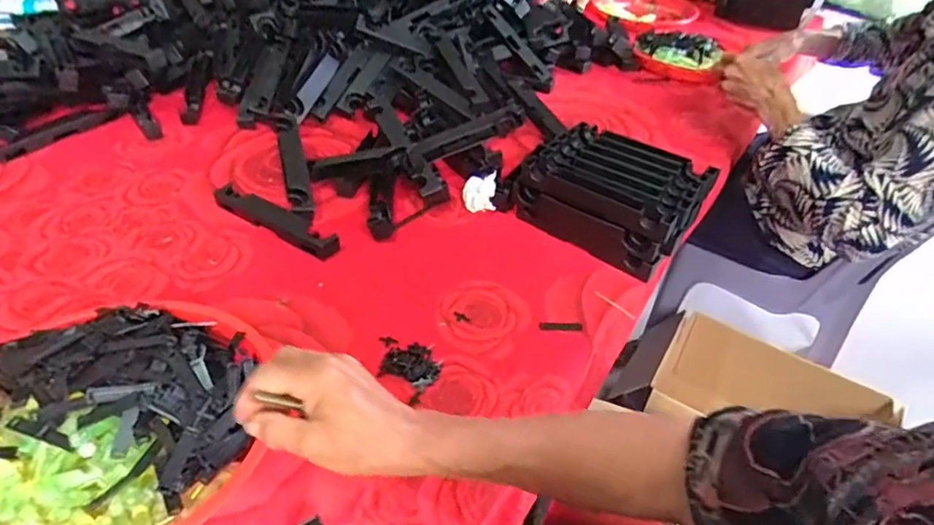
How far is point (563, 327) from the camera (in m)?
0.620
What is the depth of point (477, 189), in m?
0.760
